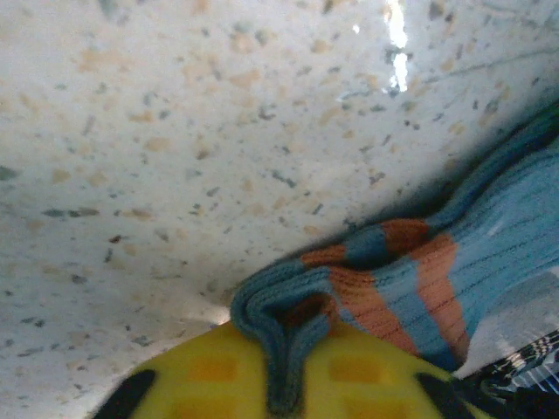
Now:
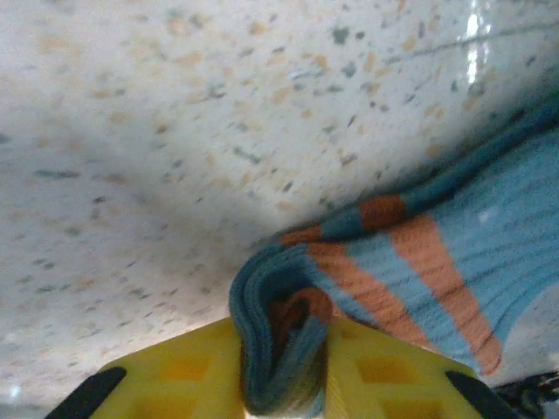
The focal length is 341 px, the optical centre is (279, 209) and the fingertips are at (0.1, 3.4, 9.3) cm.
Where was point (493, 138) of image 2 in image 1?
[497, 151]
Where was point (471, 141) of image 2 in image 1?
[479, 155]
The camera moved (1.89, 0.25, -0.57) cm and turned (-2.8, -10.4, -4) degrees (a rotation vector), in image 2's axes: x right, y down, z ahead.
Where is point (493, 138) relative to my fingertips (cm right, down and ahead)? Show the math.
Match in image 1: (497, 151)
Lens distortion: small
Corrected for the turn = (497, 151) rotated by (2.8, 10.4, 4) degrees = (605, 144)
Parallax in x = 605 - 493 = 112 px
Pixels from centre = 605 - 279 = 326 px
Depth = (focal length · move right - pixels from centre · move ahead) / parallax = (341 · 1.89 - 326 · (-0.57)) / 112 = (644.49 - (-185.82)) / 112 = 830.31 / 112 = 7.4 cm
Right of the camera = (x - centre x) · depth / focal length = (493 - 279) · 7.4 / 341 = 4.6 cm
Down from the camera = (y - centre y) · depth / focal length = (138 - 209) · 7.4 / 341 = -1.5 cm
From the fingertips = (right, down, depth) - fingertips = (4.6, -1.5, 7.4) - (0.1, 3.4, 9.3) = (4.5, -4.9, -1.9) cm
Is that point where the fingertips would close? no
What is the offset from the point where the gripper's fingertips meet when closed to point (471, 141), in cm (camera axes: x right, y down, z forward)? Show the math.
Match in image 1: (479, 155)
Lens distortion: small
Corrected for the turn = (479, 155) rotated by (2.8, 10.4, 4) degrees = (580, 147)
Parallax in x = 580 - 471 = 109 px
Pixels from centre = 580 - 279 = 301 px
Depth = (focal length · move right - pixels from centre · move ahead) / parallax = (341 · 1.89 - 301 · (-0.57)) / 109 = (644.49 - (-171.57)) / 109 = 816.06 / 109 = 7.5 cm
Right of the camera = (x - centre x) · depth / focal length = (471 - 279) · 7.5 / 341 = 4.2 cm
Down from the camera = (y - centre y) · depth / focal length = (141 - 209) · 7.5 / 341 = -1.5 cm
From the fingertips = (right, down, depth) - fingertips = (4.2, -1.5, 7.5) - (0.1, 3.4, 9.3) = (4.1, -4.9, -1.8) cm
Is that point where the fingertips would close? no
